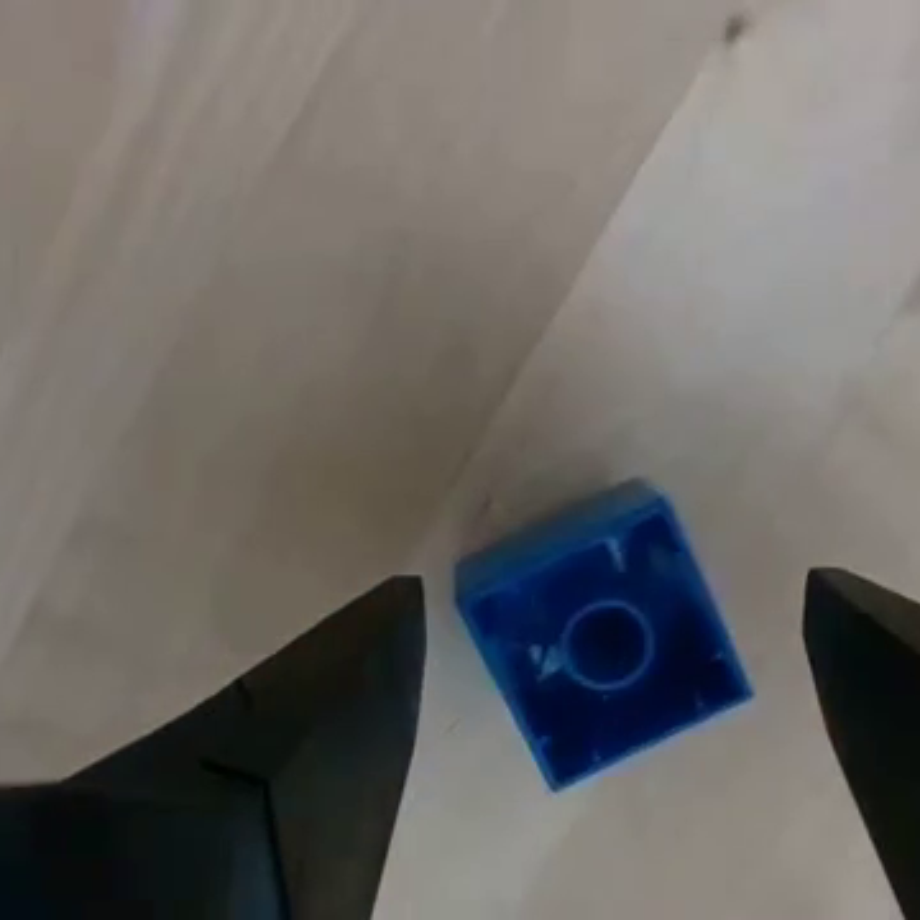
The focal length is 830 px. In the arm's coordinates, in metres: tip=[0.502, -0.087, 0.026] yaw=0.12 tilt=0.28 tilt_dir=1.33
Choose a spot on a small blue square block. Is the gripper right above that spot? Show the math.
Small blue square block: at (591, 617)
Going straight down, the gripper lands at: (602, 600)
Error right in the picture: about -0.001 m
Error up in the picture: about -0.002 m
Picture right, in the arm's axes = (cos(yaw), sin(yaw)) = (cos(0.12), sin(0.12)) = (0.993, 0.120)
Picture up, in the arm's axes = (-sin(yaw), cos(yaw)) = (-0.120, 0.993)
Move = error right * picture right + error up * picture up = -0.001 * (0.993, 0.120) + (-0.002) * (-0.120, 0.993) = (-0.001, -0.002) m
Target = tip + move = (0.502, -0.087) + (-0.001, -0.002) = (0.501, -0.089) m
Length of the move = sqrt((-0.001)^2 + (-0.002)^2) = 0.002 m
Lined up (within 0.02 m)? 0.002 < 0.02, so yes
